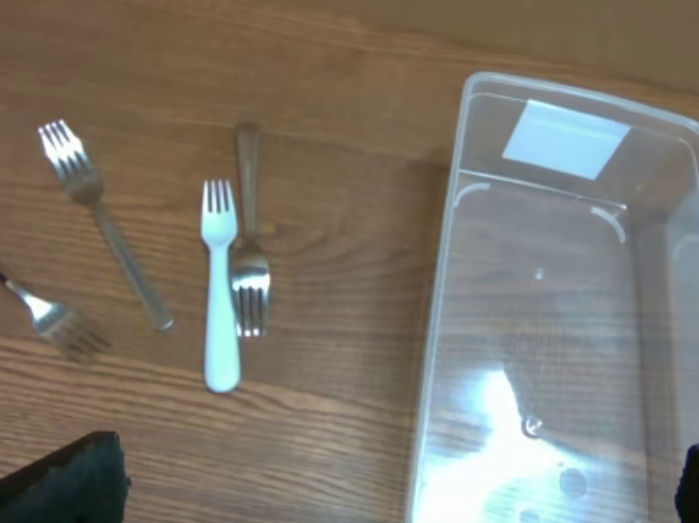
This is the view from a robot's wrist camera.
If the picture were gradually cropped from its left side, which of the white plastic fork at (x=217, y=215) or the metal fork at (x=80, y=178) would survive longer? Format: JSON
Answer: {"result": "the white plastic fork"}
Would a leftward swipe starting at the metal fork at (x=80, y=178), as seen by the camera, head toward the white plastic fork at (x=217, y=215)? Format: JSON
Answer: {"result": "no"}
